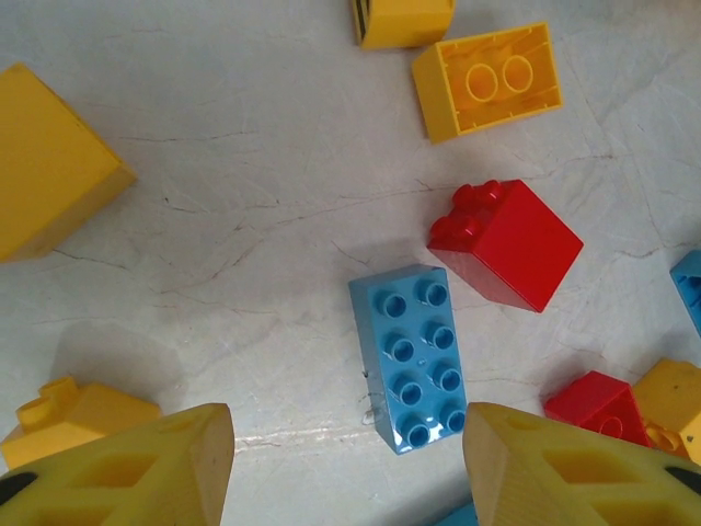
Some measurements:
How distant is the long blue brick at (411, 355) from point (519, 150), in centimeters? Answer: ~10.2 cm
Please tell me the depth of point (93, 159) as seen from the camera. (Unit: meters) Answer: ~0.107 m
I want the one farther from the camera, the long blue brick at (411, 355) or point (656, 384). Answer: point (656, 384)
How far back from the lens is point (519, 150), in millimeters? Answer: ~184 mm
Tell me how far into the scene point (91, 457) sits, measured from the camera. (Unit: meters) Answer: ~0.068 m
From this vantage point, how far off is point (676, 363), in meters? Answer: ~0.213 m
